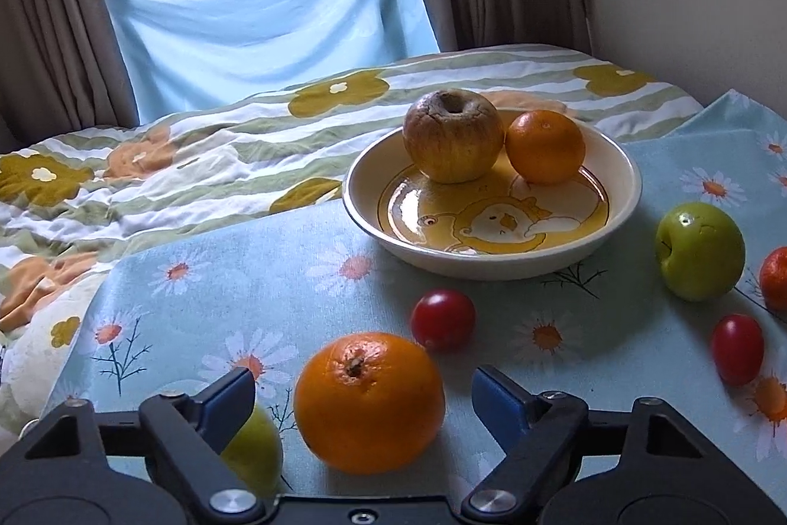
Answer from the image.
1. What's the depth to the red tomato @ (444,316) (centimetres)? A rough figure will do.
21 cm.
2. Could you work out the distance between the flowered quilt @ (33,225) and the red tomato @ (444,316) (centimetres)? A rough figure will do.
107 cm.
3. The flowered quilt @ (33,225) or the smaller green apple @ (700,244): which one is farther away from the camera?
The flowered quilt.
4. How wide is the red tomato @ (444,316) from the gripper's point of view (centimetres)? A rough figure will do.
3 cm.
